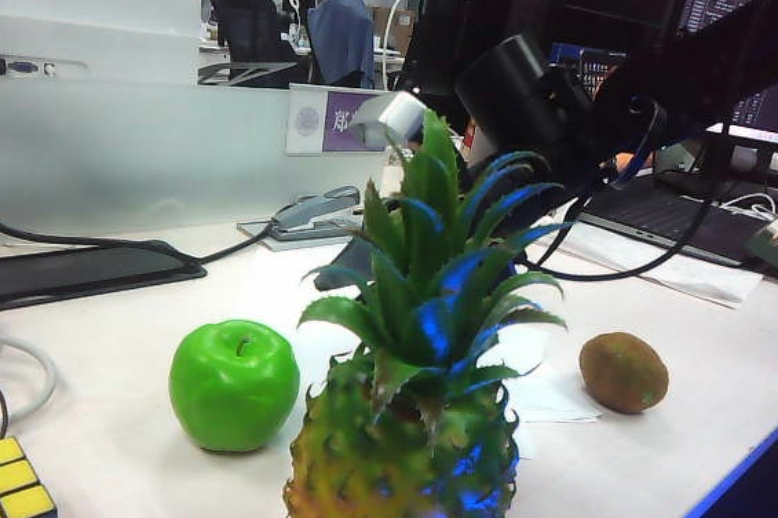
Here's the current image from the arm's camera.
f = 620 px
Prompt: If you reflected this image in a mirror held along its bottom edge, would the reflection show the pineapple to the left or right of the apple?
Response: Right

Prompt: If the image were rotated 180 degrees in its own plane, which side of the apple would the pineapple be on, right or left?
Response: Left

